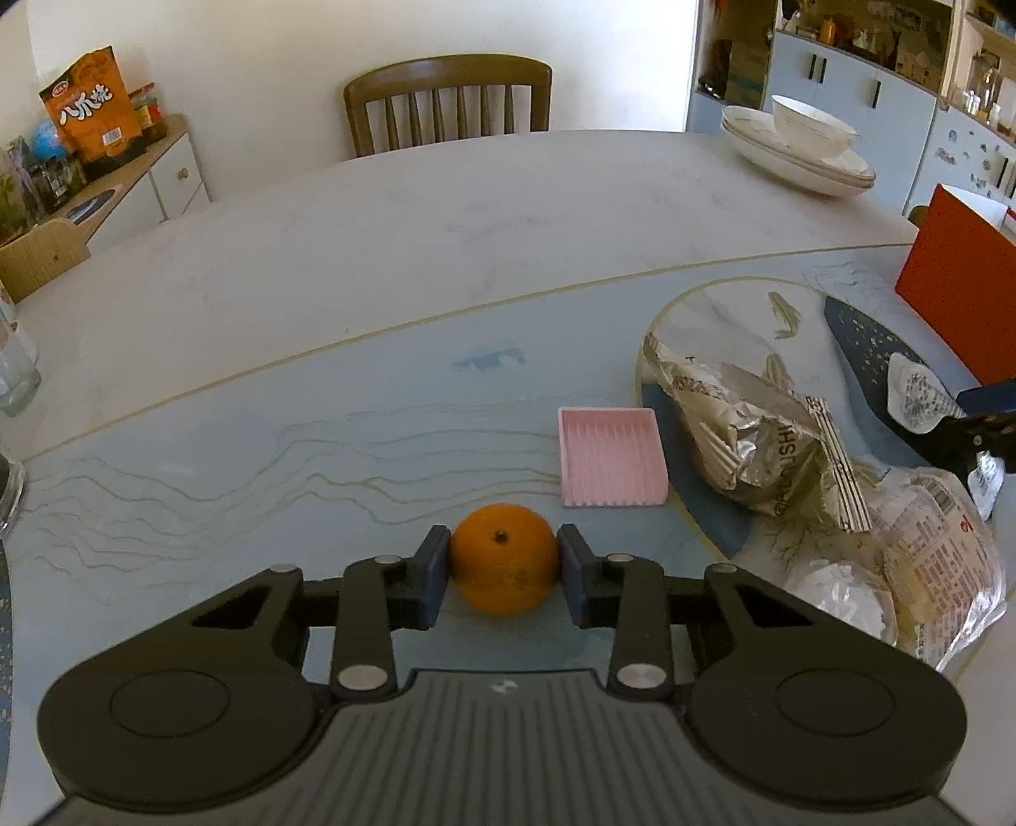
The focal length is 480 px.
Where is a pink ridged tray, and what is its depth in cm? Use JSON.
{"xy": [611, 466], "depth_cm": 19.2}
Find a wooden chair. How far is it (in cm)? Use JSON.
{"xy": [449, 73], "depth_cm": 80.7}
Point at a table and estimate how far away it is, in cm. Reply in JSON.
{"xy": [445, 242], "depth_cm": 30.8}
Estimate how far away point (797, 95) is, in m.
1.59
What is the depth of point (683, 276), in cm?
28.1
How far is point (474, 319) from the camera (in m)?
0.26
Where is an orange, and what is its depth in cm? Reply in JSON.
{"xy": [503, 558], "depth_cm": 12.4}
